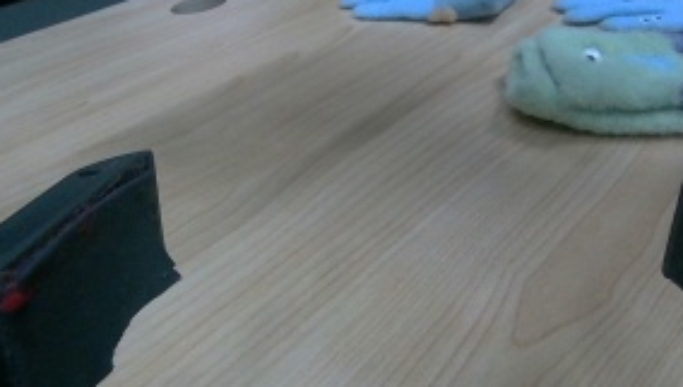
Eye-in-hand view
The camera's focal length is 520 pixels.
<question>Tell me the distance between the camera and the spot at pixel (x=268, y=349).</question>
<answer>0.160 metres</answer>
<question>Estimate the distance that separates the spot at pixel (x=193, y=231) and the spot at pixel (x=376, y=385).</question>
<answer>0.099 metres</answer>
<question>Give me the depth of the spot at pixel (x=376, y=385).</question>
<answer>0.145 metres</answer>
